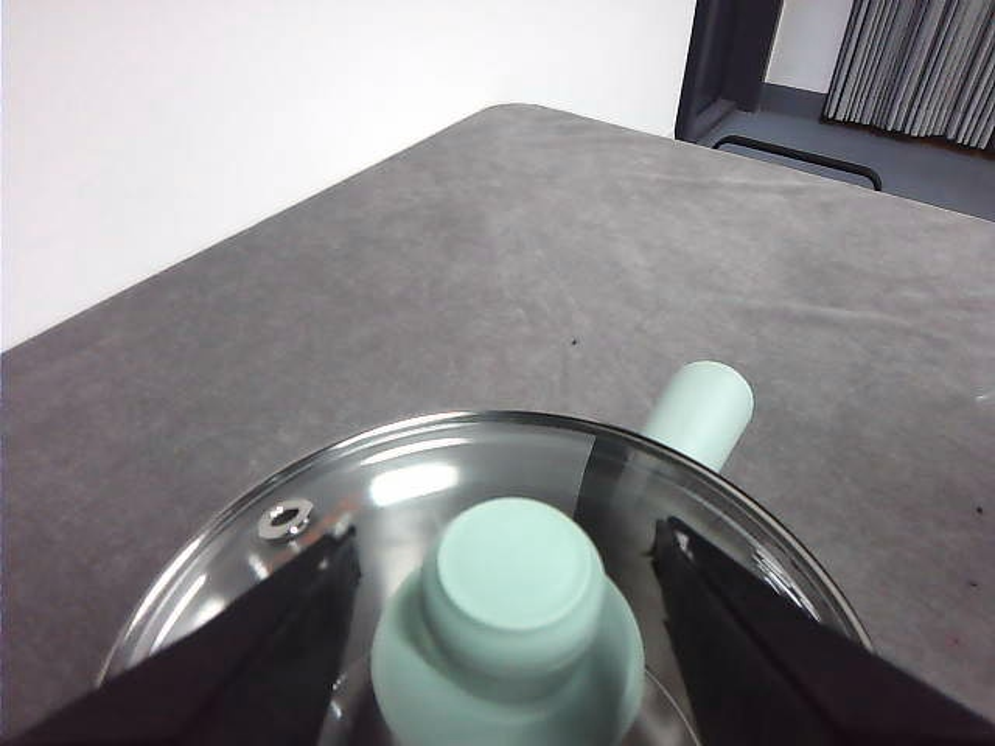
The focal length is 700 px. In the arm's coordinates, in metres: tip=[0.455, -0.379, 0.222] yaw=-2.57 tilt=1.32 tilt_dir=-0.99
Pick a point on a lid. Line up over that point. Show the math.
Lid: at (398, 481)
Where the gripper would land: (514, 543)
Gap right in the picture ≈ -0.032 m
Gap up in the picture ≈ 0.059 m
Picture right, in the arm's axes = (cos(yaw), sin(yaw)) = (cos(-2.57), sin(-2.57)) = (-0.841, -0.541)
Picture up, in the arm's axes = (-sin(yaw), cos(yaw)) = (0.541, -0.841)
Move = gap right × picture right + gap up × picture up = -0.032 × (-0.841, -0.541) + 0.059 × (0.541, -0.841) = (0.059, -0.032) m
Goal = tip + move = (0.455, -0.379) + (0.059, -0.032) = (0.514, -0.411) m
Length of the move = √(0.059² + (-0.032)²) = 0.067 m
Lined up to begin with (within 0.02 m)? 0.067 ≥ 0.02, so no
